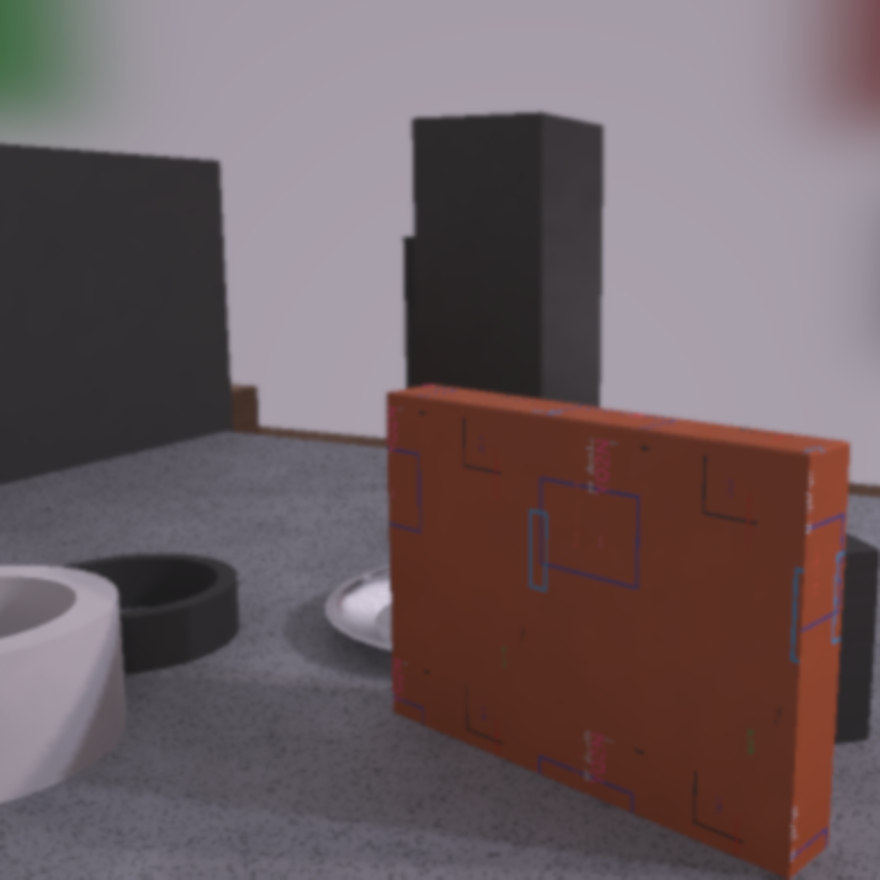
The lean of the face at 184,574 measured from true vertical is 1°.
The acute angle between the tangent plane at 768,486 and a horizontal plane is 90°.
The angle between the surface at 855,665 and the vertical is 0°.
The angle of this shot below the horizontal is 11°.
